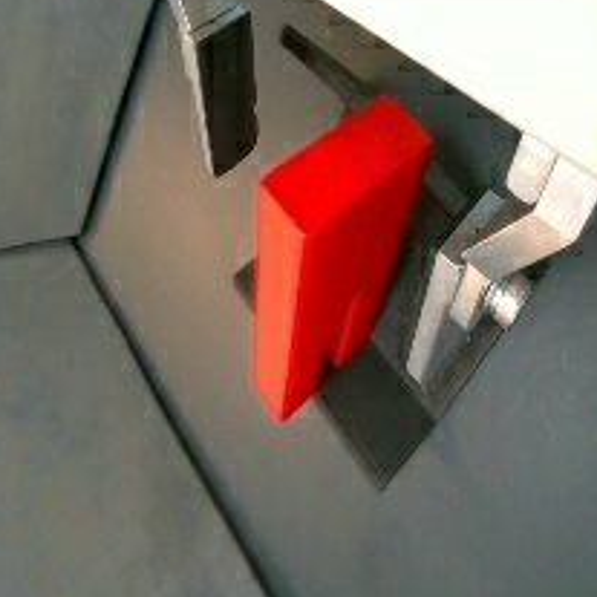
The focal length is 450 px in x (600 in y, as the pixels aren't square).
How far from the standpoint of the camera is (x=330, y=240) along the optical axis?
0.149 metres

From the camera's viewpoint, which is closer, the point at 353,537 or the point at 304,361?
the point at 304,361

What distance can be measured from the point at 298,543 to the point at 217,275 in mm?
146

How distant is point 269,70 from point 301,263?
169 millimetres

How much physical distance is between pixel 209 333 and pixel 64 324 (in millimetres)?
140

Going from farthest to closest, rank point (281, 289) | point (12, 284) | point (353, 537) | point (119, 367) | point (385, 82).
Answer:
point (12, 284) → point (119, 367) → point (353, 537) → point (385, 82) → point (281, 289)

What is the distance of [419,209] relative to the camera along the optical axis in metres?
0.228

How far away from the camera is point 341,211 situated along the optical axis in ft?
0.476

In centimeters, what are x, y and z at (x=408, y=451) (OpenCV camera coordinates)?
(5.4, 5.7, 22.1)

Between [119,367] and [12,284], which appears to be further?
[12,284]

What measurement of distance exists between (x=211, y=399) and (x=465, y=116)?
0.214 meters

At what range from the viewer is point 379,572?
256 millimetres

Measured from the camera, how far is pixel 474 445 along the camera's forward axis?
22.4 centimetres

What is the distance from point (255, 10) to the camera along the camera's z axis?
0.287 m

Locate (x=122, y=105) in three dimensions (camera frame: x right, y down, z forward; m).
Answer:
(-0.140, -0.116, 0.363)

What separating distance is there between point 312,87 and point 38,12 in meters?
0.214

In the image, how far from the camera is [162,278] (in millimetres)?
346

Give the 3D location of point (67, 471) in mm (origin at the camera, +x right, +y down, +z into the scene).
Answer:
(-170, 96, 325)

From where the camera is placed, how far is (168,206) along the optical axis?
339 millimetres

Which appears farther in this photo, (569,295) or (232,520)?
(232,520)

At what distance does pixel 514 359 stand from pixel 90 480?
28.8 centimetres

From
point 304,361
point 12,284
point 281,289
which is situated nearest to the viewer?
point 281,289

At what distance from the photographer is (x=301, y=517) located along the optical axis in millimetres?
285
